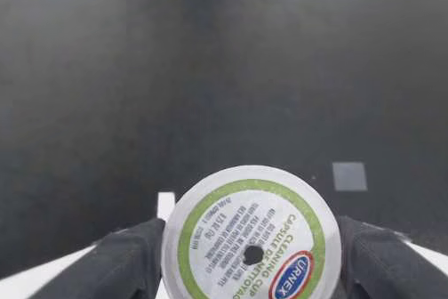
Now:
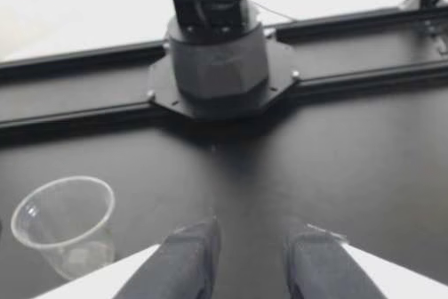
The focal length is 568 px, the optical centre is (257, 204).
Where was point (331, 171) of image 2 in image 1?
out of view
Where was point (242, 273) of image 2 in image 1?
[182, 122]
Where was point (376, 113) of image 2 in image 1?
out of view
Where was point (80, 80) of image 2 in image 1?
out of view
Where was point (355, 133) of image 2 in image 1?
out of view
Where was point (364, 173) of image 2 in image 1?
out of view
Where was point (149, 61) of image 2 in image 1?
out of view
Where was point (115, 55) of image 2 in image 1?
out of view
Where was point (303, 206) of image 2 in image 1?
[290, 24]
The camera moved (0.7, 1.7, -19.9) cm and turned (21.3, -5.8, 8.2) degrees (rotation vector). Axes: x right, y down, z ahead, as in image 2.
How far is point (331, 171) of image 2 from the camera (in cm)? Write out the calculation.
Match in image 1: out of view, so can't triangulate
Depth by eye ~ 62.7 cm
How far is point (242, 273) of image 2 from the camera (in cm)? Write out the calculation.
Match in image 1: (182, 122)
Lens distortion: small
With the camera's turn undone = (182, 122) rotated by (-21.3, 5.8, -8.2) degrees = (244, 343)
Parallax in y = 343 - 273 = 70 px
Pixels from centre = 343 - 204 = 139 px
Depth = (focal length * move down - pixels from centre * move ahead) / parallax = (568 * 1.7 - 139 * (-19.9)) / 70 = (965.6 - (-2766.1)) / 70 = 3731.7 / 70 = 53.3 cm
